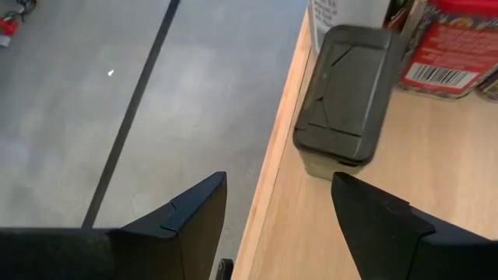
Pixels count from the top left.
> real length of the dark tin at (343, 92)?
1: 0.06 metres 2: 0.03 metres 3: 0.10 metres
1: 0.06 metres
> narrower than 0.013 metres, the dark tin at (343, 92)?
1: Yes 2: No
2: No
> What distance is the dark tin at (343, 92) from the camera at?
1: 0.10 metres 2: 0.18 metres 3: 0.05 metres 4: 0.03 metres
1: 0.10 metres
